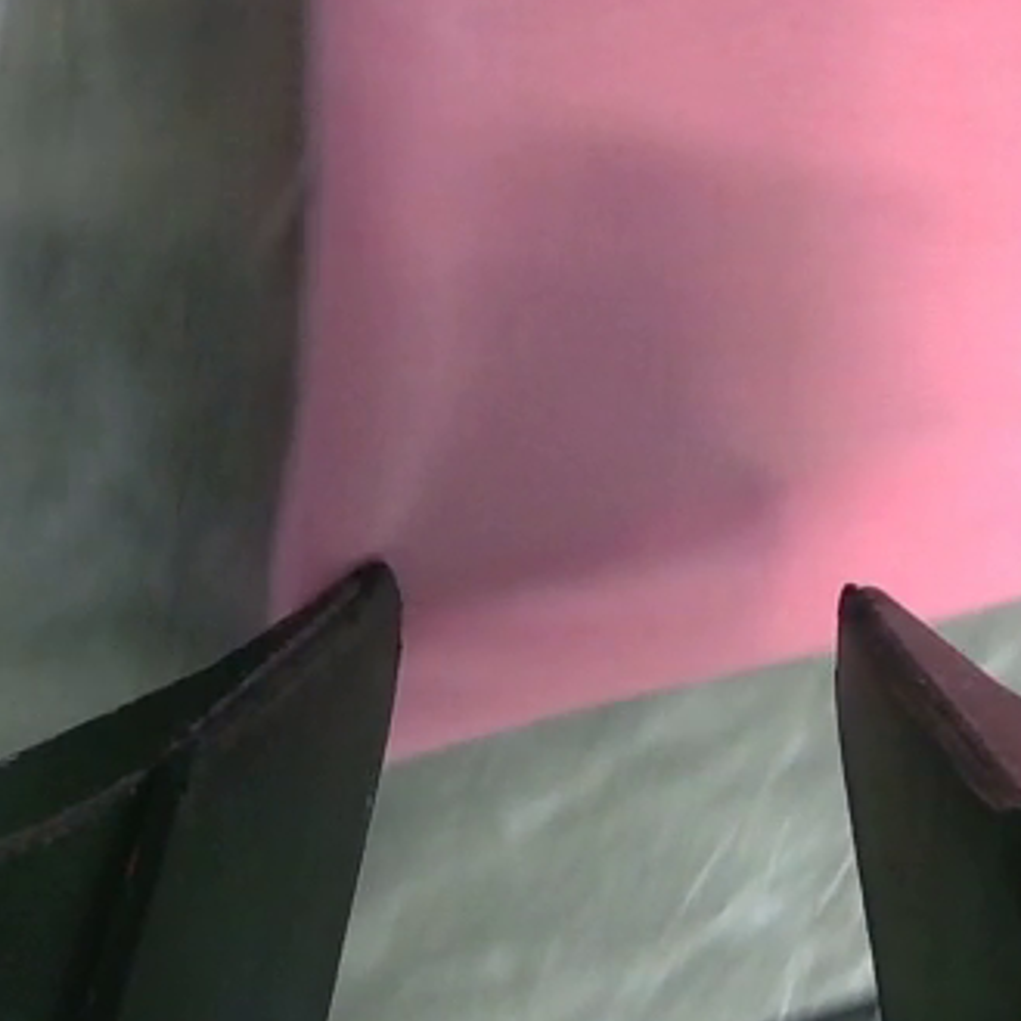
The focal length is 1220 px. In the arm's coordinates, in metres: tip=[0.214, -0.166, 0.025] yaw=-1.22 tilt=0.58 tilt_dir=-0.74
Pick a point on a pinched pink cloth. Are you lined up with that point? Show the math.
Pinched pink cloth: pixel (889, 128)
Where the gripper would land: (565, 546)
Gap right in the image ~ 0.044 m
Gap up in the image ~ 0.049 m
Image right, in the arm's axes = (cos(yaw), sin(yaw)) = (cos(-1.22), sin(-1.22)) = (0.344, -0.939)
Image up, in the arm's axes = (-sin(yaw), cos(yaw)) = (0.939, 0.344)
Move = gap right * image right + gap up * image up = 0.044 * (0.344, -0.939) + 0.049 * (0.939, 0.344) = (0.061, -0.024) m
New position = tip + move = (0.214, -0.166) + (0.061, -0.024) = (0.275, -0.190) m
Distance to move = sqrt(0.061**2 + (-0.024)**2) = 0.066 m
Lined up (within 0.02 m)? 0.066 >= 0.02, so no
